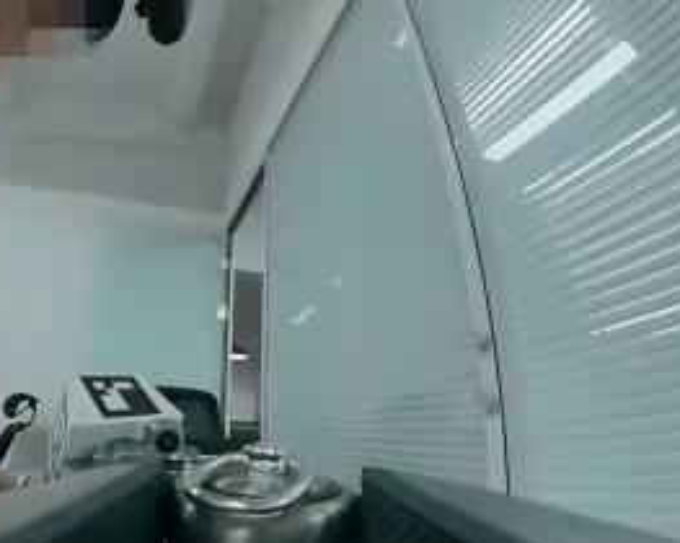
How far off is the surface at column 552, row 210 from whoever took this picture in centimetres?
56.5
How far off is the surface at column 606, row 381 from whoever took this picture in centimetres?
45.5
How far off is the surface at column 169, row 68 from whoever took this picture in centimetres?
256.1
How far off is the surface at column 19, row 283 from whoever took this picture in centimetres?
194.7
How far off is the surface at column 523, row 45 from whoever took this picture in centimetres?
62.8
